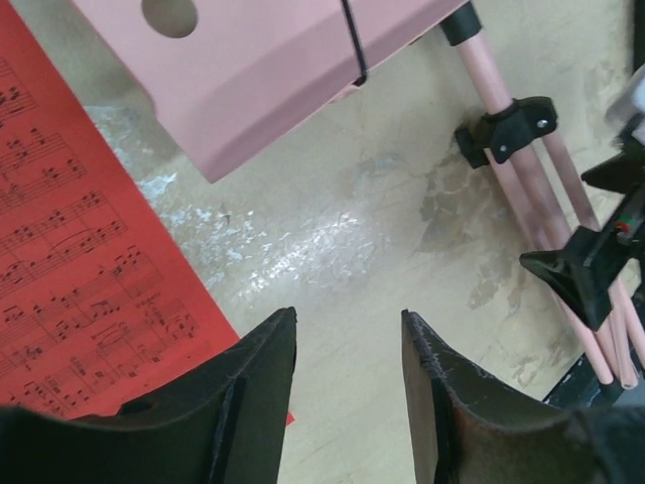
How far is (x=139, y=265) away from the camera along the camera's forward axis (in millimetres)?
257

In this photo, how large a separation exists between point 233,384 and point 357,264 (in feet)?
0.782

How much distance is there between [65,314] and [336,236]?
0.542 ft

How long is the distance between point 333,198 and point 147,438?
0.259m

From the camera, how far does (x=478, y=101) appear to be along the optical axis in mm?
335

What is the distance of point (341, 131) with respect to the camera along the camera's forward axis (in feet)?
0.959

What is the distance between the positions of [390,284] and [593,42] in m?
0.299

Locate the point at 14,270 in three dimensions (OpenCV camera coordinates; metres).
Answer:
(-0.154, 0.015, 0.234)

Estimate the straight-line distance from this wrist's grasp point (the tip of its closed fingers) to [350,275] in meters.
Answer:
0.172

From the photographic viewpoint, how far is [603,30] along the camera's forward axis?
38.0 cm

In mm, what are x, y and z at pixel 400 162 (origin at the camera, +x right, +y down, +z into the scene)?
(58, -59, 317)

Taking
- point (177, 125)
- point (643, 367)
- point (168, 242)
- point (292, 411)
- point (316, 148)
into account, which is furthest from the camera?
point (643, 367)

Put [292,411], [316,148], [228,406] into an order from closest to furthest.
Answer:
1. [228,406]
2. [316,148]
3. [292,411]

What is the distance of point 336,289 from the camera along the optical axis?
0.317 meters

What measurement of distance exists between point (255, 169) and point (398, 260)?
0.132 metres

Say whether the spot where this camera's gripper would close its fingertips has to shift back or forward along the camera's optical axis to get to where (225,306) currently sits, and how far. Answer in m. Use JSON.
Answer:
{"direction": "forward", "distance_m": 0.137}

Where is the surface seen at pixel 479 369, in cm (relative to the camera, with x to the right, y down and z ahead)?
(3.4, 2.7, 8.9)

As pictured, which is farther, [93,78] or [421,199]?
[421,199]

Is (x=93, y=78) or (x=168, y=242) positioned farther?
(x=168, y=242)

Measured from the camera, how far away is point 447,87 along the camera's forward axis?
0.320m

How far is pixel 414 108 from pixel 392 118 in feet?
0.068

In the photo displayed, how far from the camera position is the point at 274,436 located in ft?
0.356

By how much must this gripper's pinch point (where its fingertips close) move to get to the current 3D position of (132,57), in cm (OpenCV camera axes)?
(-7.8, -9.3, 2.0)

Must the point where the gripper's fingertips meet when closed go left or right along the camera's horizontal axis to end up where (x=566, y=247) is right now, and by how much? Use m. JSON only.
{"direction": "right", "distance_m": 0.130}

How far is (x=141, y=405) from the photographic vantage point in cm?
7.7

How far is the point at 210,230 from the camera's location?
0.888ft

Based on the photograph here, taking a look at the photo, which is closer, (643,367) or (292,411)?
(292,411)
